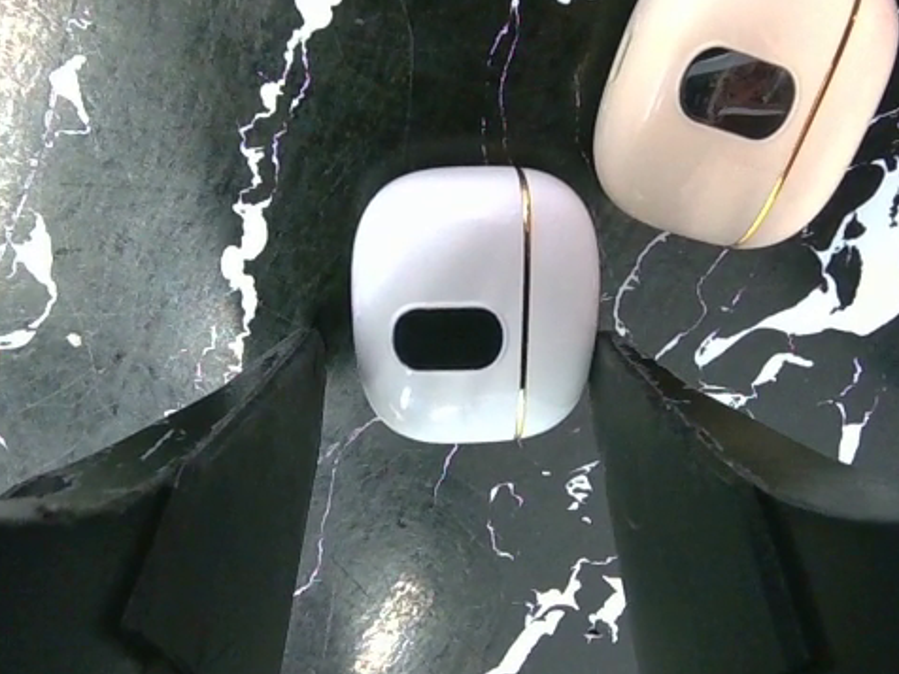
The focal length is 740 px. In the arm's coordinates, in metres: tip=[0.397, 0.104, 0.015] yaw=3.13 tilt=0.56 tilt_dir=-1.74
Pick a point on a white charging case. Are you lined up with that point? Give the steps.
White charging case: pixel (474, 261)
Spot straight below the gripper: (450, 342)
Error right in the picture ~ 0.003 m
Error up in the picture ~ 0.024 m
Picture right, in the arm's axes = (cos(yaw), sin(yaw)) = (cos(3.13), sin(3.13)) = (-1.000, 0.012)
Picture up, in the arm's axes = (-sin(yaw), cos(yaw)) = (-0.012, -1.000)
Move = error right * picture right + error up * picture up = 0.003 * (-1.000, 0.012) + 0.024 * (-0.012, -1.000) = (-0.003, -0.024) m
New position = tip + move = (0.397, 0.104) + (-0.003, -0.024) = (0.394, 0.080) m
Distance to move = sqrt((-0.003)**2 + (-0.024)**2) = 0.024 m
Lined up (within 0.02 m)? 0.024 >= 0.02, so no
